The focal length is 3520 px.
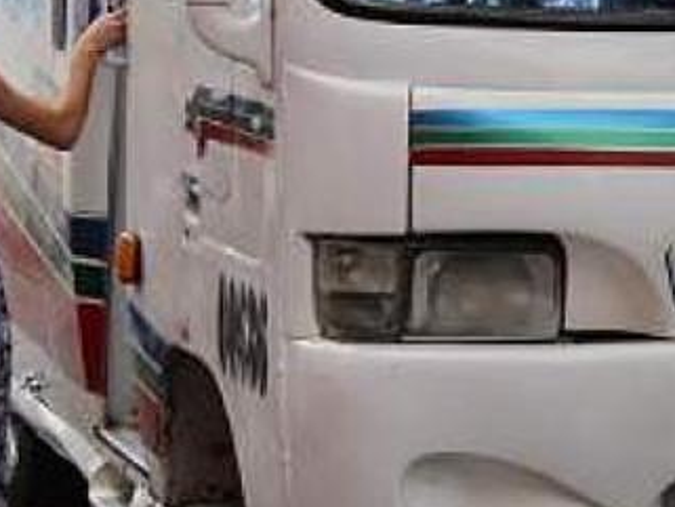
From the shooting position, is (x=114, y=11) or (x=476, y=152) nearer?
(x=476, y=152)

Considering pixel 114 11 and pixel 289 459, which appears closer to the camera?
pixel 289 459

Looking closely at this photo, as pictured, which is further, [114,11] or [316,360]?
[114,11]

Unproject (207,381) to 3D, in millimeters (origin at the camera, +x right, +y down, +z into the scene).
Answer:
(-259, 255, 7042)

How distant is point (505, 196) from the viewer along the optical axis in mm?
5997

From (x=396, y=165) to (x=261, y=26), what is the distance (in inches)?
18.0

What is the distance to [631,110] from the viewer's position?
602cm

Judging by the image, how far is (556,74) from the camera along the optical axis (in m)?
6.05

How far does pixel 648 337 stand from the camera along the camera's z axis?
6.09m

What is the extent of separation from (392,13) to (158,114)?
4.59ft

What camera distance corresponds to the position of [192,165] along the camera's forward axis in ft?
23.2

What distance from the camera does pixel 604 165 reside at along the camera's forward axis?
6.01 meters

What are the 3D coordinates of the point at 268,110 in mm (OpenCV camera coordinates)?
(-125, -257, 6329)

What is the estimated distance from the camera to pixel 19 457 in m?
9.52

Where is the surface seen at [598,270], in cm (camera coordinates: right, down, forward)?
(45, 3, 605)

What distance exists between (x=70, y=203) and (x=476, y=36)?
2.19 metres

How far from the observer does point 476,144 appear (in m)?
6.00

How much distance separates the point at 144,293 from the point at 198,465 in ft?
1.53

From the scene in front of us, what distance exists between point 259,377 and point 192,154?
2.72ft

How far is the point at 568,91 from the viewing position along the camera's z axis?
19.8ft

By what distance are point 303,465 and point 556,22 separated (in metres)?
0.89
